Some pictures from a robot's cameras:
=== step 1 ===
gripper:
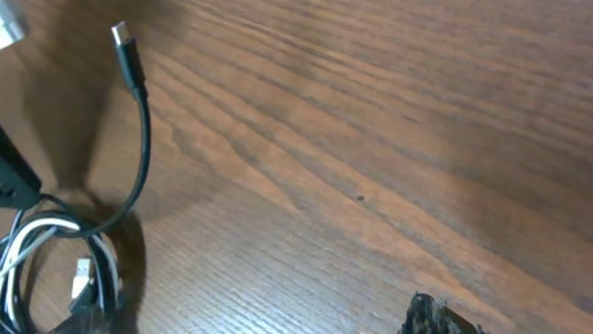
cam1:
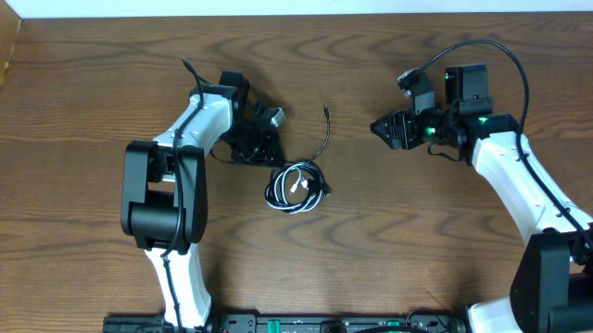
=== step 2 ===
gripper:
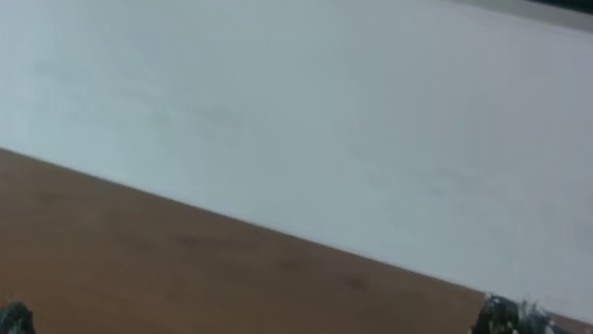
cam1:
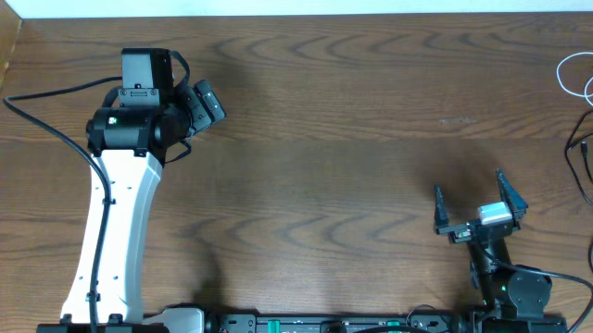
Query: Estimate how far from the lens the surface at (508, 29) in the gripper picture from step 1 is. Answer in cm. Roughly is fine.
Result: 23 centimetres
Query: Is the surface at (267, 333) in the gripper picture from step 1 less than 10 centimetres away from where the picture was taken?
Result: no
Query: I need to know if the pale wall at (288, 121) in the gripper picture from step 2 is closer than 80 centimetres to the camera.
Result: yes
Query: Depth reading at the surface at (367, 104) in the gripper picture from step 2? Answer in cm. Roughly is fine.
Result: 60 centimetres
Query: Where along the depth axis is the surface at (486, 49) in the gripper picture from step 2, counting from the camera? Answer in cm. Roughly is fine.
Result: 57 centimetres
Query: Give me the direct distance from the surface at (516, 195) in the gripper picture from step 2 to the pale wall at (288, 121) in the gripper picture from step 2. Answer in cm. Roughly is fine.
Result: 32 centimetres
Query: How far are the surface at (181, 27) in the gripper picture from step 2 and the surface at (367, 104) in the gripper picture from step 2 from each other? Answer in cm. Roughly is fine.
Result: 27 centimetres
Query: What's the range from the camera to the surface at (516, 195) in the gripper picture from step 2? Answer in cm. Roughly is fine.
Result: 62 centimetres
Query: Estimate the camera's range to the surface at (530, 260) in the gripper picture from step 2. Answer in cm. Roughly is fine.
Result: 64 centimetres
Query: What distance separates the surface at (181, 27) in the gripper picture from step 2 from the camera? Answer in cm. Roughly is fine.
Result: 59 centimetres
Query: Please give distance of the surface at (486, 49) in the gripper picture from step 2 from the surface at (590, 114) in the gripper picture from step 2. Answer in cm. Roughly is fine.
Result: 15 centimetres
